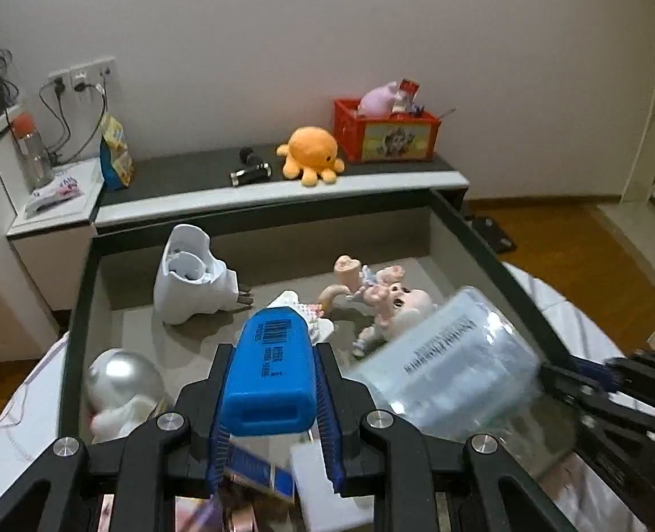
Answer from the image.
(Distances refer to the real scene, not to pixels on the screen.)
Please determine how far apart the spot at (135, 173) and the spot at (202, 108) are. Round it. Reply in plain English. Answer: Straight-line distance, the spot at (135, 173) to the spot at (202, 108): 0.31 m.
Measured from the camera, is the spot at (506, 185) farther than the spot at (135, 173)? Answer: yep
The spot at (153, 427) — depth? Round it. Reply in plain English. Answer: Measured from the camera, the spot at (153, 427) is 0.07 m away.
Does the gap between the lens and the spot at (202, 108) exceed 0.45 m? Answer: yep
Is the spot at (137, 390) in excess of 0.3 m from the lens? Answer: nope
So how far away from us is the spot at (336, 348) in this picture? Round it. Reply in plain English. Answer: As far as I can tell, the spot at (336, 348) is 0.23 m from the camera.
